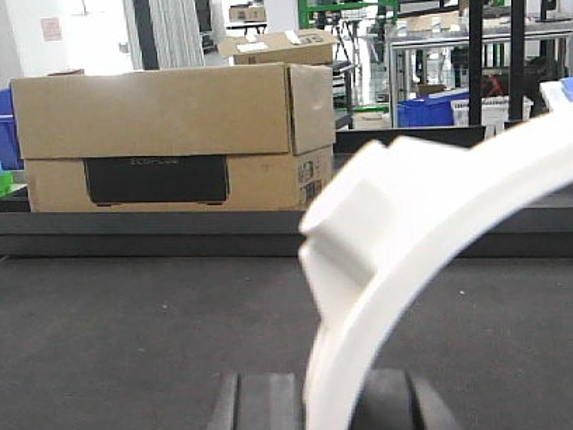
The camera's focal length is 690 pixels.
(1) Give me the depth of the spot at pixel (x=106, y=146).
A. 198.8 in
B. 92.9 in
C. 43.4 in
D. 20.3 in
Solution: C.
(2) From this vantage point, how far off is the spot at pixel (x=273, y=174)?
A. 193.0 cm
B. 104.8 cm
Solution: B.
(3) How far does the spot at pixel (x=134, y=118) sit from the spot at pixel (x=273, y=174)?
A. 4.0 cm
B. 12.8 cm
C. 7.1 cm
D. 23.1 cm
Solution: D.
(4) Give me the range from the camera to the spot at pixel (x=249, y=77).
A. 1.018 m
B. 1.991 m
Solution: A.
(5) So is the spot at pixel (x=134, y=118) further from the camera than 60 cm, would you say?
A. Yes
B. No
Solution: A.
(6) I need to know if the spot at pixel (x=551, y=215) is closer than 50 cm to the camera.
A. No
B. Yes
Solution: A.
